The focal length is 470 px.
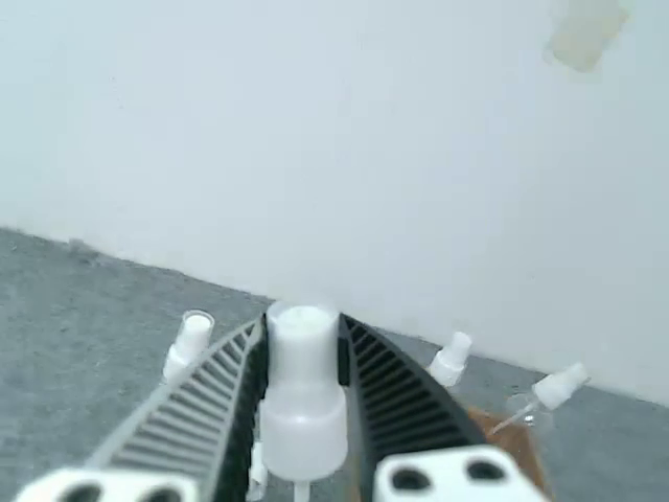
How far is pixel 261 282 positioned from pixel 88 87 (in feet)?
0.909

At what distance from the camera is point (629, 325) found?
1.865 ft

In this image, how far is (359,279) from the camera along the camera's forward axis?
564 mm

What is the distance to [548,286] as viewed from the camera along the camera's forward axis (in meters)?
0.551

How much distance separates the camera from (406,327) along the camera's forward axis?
595 mm

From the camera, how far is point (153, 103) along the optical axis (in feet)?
1.590

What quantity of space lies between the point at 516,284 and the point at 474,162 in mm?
163

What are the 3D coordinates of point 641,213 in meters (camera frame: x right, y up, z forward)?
(0.326, 0.044, 0.499)

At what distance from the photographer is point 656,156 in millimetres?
469

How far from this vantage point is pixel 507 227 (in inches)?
20.41

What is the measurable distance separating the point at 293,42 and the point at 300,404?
39.3 centimetres

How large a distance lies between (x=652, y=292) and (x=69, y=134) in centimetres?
67.9

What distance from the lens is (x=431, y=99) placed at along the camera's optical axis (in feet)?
1.502

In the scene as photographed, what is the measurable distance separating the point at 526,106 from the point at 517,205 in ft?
0.341

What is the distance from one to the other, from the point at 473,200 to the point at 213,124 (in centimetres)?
28.4

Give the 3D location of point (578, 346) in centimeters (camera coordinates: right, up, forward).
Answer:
(30.6, -11.3, 58.8)

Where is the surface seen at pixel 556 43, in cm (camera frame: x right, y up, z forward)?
(20.1, 19.0, 42.5)

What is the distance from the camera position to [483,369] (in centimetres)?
59.2
